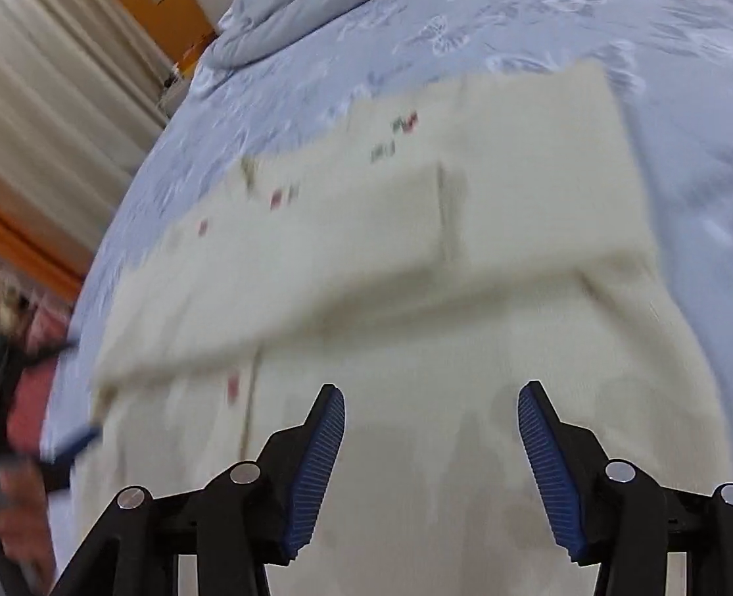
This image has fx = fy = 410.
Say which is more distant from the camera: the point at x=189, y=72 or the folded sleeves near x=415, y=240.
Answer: I'd go with the point at x=189, y=72.
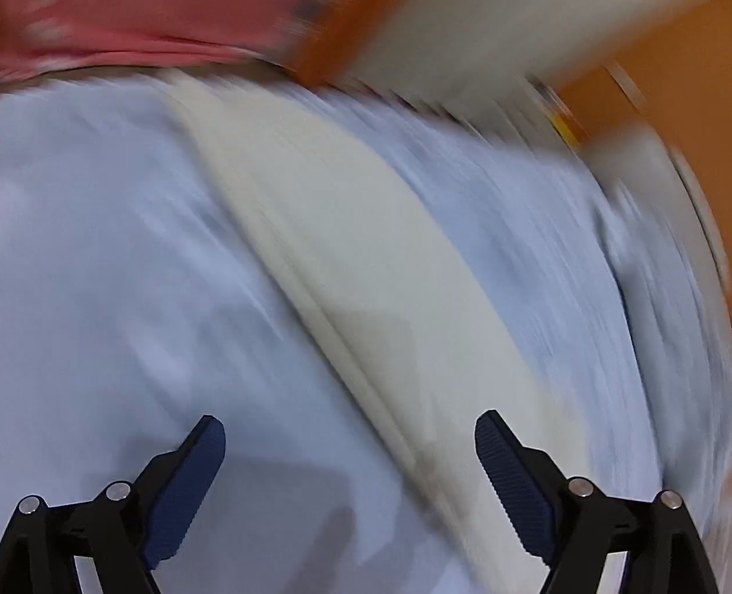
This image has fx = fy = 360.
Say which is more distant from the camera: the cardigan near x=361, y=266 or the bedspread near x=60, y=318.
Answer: I'd go with the cardigan.
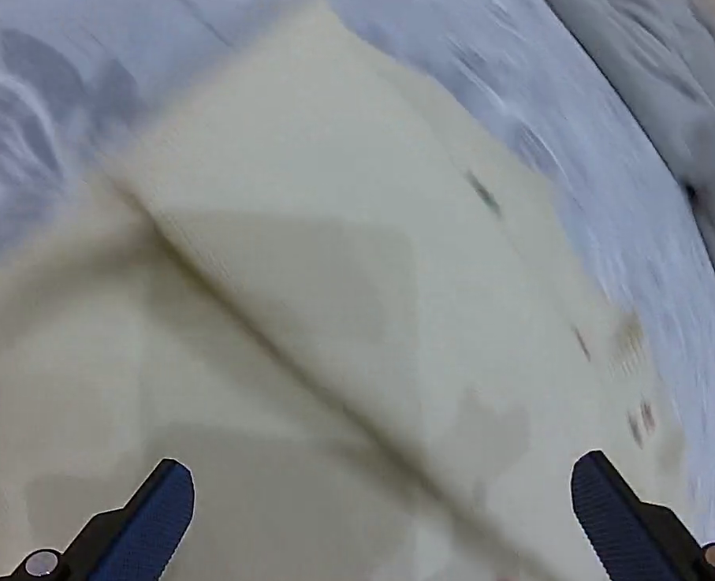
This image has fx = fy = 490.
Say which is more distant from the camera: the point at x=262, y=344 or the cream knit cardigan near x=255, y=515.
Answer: I'd go with the point at x=262, y=344.
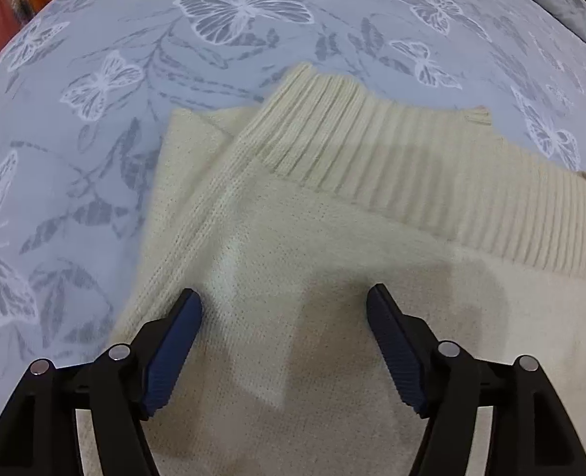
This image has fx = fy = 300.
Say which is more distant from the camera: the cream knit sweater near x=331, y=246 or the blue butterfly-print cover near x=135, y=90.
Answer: I'd go with the blue butterfly-print cover.
